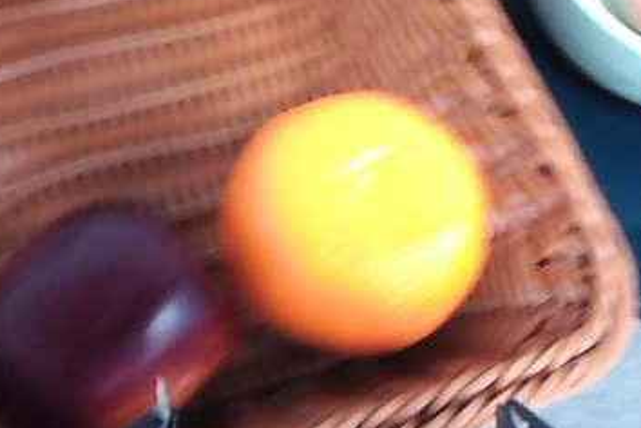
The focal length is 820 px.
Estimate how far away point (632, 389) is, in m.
0.288
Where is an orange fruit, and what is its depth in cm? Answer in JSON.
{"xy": [353, 214], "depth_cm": 21.7}
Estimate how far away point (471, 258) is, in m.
0.226
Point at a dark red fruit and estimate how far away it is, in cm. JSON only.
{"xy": [100, 309], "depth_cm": 19.9}
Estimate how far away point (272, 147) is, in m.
0.230
